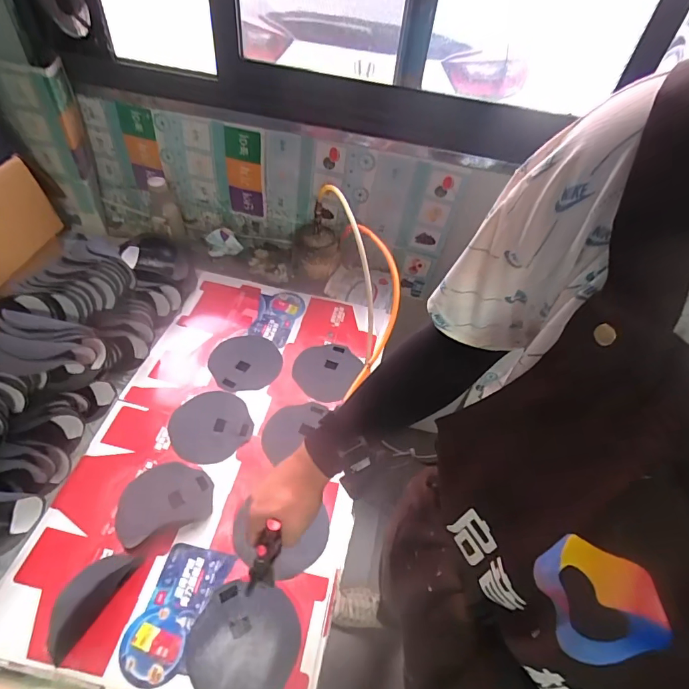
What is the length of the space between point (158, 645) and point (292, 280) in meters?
0.776

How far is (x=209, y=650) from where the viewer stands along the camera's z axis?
0.596m

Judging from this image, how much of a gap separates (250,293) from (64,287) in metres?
0.401

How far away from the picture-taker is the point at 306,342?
979 millimetres

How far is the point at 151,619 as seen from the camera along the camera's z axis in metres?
0.616

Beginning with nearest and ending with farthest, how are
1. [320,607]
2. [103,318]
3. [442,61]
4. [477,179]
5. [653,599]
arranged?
[653,599] → [320,607] → [103,318] → [477,179] → [442,61]

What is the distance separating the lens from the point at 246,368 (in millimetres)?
919

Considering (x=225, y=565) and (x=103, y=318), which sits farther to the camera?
(x=103, y=318)

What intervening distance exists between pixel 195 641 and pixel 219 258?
2.793 ft

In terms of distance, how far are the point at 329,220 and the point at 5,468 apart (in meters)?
0.856

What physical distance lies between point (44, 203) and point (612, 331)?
48.89 inches

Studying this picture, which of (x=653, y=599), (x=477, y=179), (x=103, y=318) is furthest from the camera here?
(x=477, y=179)

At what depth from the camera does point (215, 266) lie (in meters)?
1.114

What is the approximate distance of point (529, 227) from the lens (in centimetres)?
29.2

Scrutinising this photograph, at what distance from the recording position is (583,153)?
0.811ft

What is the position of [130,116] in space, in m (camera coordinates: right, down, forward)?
(-0.542, -0.578, 1.095)

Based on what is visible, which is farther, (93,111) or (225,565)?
(93,111)

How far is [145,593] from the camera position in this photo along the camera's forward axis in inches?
25.12

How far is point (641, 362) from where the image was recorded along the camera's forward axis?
9.24 inches

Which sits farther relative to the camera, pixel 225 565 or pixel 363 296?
pixel 363 296

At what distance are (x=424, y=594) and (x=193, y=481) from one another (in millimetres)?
465

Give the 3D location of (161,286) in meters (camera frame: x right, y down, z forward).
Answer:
(-0.402, -0.128, 0.948)

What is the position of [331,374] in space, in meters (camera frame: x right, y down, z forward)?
(-0.028, 0.064, 0.934)
